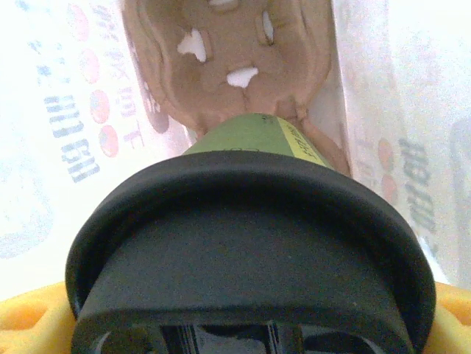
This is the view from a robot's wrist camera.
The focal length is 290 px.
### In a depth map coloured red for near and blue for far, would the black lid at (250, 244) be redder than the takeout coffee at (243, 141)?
yes

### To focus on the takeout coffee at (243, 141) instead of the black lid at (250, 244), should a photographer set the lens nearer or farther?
farther

